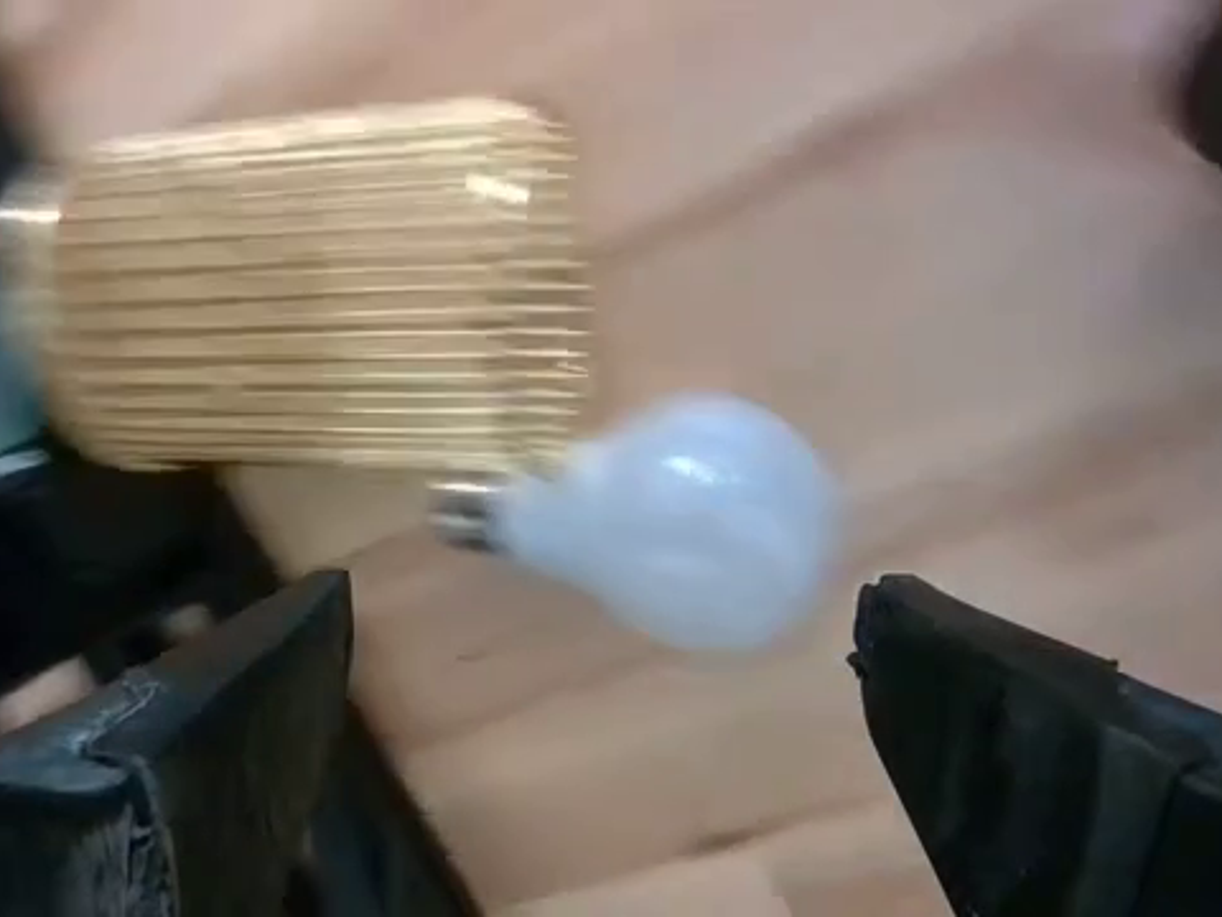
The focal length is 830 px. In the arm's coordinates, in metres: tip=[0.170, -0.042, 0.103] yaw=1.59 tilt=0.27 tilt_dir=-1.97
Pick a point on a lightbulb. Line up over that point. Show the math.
Lightbulb: at (681, 520)
Spot straight below the gripper: (676, 446)
Error right in the picture ≈ 0.002 m
Error up in the picture ≈ -0.018 m
Picture right, in the arm's axes = (cos(yaw), sin(yaw)) = (cos(1.59), sin(1.59)) = (-0.019, 1.000)
Picture up, in the arm's axes = (-sin(yaw), cos(yaw)) = (-1.000, -0.019)
Move = error right × picture right + error up × picture up = 0.002 × (-0.019, 1.000) + (-0.018) × (-1.000, -0.019) = (0.018, 0.002) m
Goal = tip + move = (0.170, -0.042) + (0.018, 0.002) = (0.188, -0.040) m
Length of the move = √(0.018² + 0.002²) = 0.018 m
Lined up already (within 0.02 m)? 0.018 < 0.02, so yes
